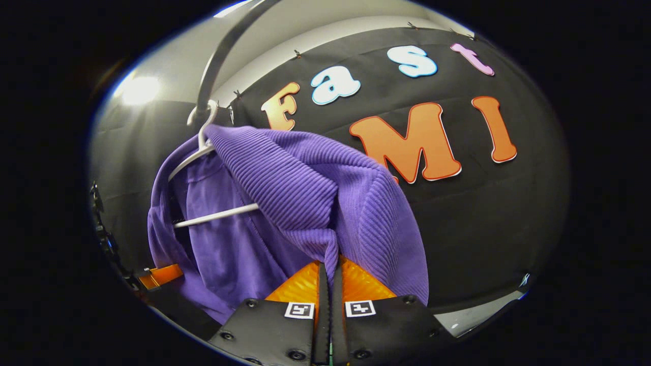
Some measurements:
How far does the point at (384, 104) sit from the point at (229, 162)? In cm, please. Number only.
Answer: 64.4
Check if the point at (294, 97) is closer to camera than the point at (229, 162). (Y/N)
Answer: N
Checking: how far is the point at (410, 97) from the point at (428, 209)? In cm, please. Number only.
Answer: 51.8
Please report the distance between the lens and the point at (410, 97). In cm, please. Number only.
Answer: 50.1
